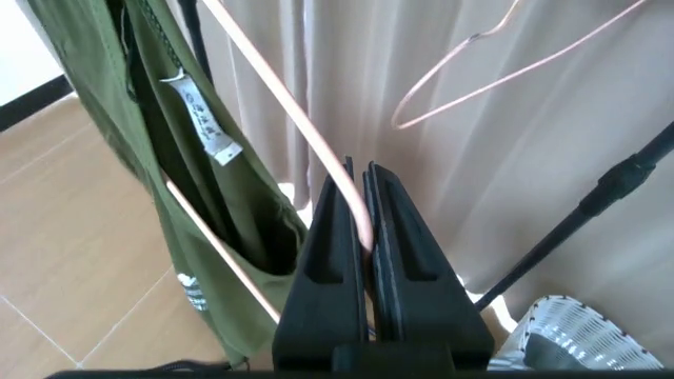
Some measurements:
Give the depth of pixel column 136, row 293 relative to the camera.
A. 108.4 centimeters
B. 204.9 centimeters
A
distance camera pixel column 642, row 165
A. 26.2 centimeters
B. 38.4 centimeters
B
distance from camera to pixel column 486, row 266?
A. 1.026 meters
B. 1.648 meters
A
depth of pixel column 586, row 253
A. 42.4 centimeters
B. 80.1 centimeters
B
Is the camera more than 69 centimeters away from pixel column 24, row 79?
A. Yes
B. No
A
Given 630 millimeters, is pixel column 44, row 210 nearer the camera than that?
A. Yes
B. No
B
